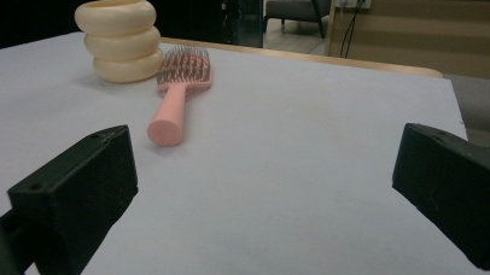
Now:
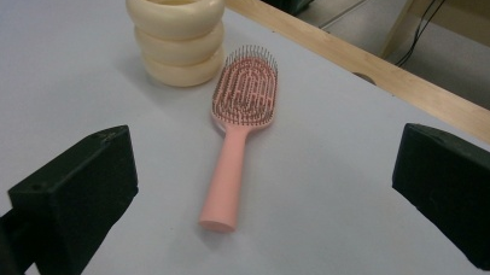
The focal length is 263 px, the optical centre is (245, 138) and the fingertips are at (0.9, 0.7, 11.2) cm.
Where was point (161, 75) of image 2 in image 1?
[111, 74]
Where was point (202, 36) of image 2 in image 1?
[140, 32]
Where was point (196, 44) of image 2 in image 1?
[136, 39]
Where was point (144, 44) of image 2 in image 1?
[93, 48]
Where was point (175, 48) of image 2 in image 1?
[119, 44]
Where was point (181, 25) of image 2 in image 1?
[120, 21]
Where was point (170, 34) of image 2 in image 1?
[113, 30]
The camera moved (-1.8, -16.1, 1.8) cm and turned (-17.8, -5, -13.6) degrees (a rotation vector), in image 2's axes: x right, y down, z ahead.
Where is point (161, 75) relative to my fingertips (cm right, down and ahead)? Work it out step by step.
In image 1: (111, 74)
Lens distortion: small
Without the rotation = (111, 74) rotated by (17.8, 5, 13.6) degrees = (151, -50)
Disparity in y = -50 - 75 = -125 px
Pixels from centre = -50 - 138 = -188 px
Depth = (focal length * move down - pixels from centre * move ahead) / disparity = (263 * (-16.1) - (-188) * 1.8) / (-125) = (-4234.3 - (-338.4)) / (-125) = -3895.9 / (-125) = 31.2 cm
Right of the camera = (x - centre x) * depth / focal length = (161 - 245) * 31.2 / 263 = -10.0 cm
Down from the camera = (y - centre y) * depth / focal length = (75 - 138) * 31.2 / 263 = -7.5 cm
Offset = (right, down, depth) - fingertips = (-10.0, -7.5, 31.2) - (0.9, 0.7, 11.2) = (-10.9, -8.2, 20.0) cm
Is that point where the fingertips would close? no
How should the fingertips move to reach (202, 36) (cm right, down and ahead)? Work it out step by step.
In image 1: (140, 32)
Lens distortion: small
Without the rotation = (140, 32) rotated by (17.8, 5, 13.6) degrees = (190, -100)
Disparity in y = -100 - 36 = -136 px
Pixels from centre = -100 - 138 = -238 px
Depth = (focal length * move down - pixels from centre * move ahead) / disparity = (263 * (-16.1) - (-238) * 1.8) / (-136) = (-4234.3 - (-428.4)) / (-136) = -3805.9 / (-136) = 28.0 cm
Right of the camera = (x - centre x) * depth / focal length = (202 - 245) * 28.0 / 263 = -4.6 cm
Down from the camera = (y - centre y) * depth / focal length = (36 - 138) * 28.0 / 263 = -10.9 cm
Offset = (right, down, depth) - fingertips = (-4.6, -10.9, 28.0) - (0.9, 0.7, 11.2) = (-5.5, -11.6, 16.8) cm
Is that point where the fingertips would close? no
